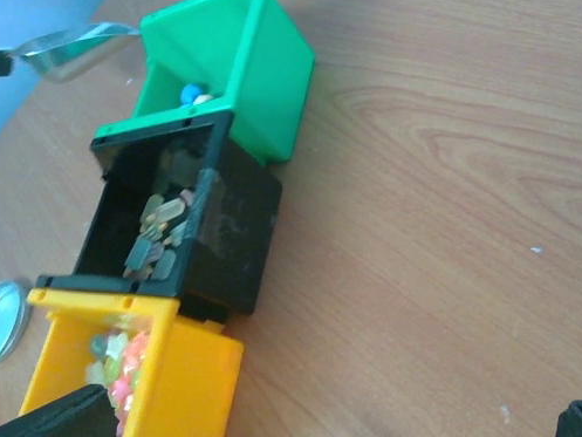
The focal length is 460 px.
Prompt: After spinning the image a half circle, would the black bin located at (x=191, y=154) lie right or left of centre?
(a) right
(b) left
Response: (a)

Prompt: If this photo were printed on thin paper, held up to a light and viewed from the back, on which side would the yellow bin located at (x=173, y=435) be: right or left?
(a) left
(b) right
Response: (b)

